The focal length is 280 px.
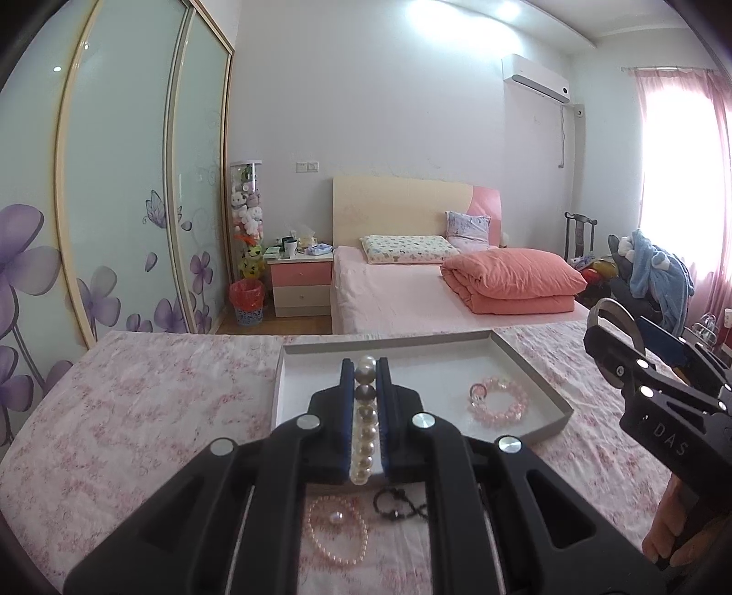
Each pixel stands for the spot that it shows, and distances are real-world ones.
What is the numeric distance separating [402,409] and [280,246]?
211.4 centimetres

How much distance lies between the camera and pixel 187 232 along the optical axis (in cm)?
138.9

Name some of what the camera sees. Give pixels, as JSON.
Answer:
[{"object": "pearl strand", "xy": [364, 426]}]

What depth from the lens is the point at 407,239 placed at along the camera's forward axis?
2043mm

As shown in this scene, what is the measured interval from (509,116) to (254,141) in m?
2.268

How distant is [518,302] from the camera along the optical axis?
117.9cm

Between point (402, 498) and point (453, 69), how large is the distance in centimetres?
277.1

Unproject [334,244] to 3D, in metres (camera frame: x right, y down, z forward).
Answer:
(-0.235, -0.420, 2.152)

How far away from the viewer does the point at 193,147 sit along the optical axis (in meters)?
1.309

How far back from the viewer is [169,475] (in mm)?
184

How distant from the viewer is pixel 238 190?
1.792 meters

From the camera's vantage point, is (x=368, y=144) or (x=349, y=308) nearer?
(x=349, y=308)

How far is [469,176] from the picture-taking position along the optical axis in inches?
85.15

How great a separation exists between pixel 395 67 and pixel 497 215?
1.562 meters

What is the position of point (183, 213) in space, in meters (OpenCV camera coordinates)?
(-1.033, -0.485, 1.305)

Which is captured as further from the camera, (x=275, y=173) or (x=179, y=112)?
(x=275, y=173)

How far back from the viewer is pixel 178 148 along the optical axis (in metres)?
1.130

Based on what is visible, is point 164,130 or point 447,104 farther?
point 447,104
